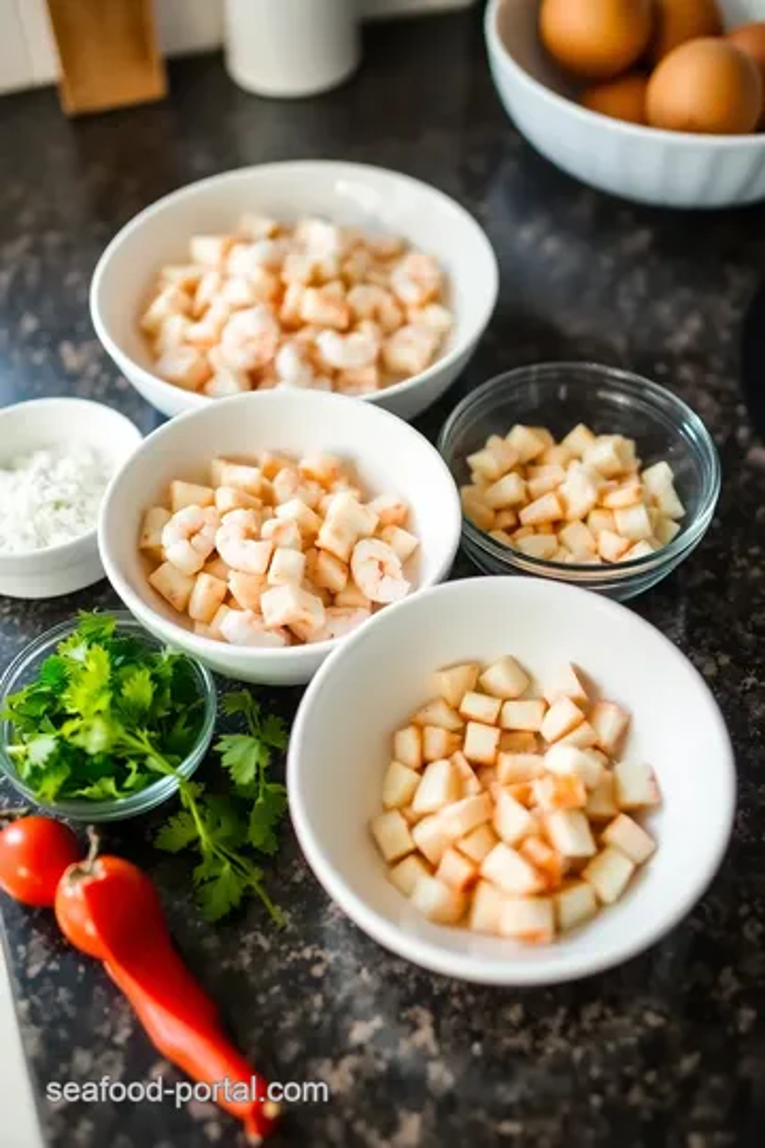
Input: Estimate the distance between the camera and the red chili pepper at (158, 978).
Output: 62.6 centimetres
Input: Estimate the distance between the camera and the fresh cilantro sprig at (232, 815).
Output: 66.6 centimetres
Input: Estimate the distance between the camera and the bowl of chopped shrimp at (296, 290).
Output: 78.8 centimetres
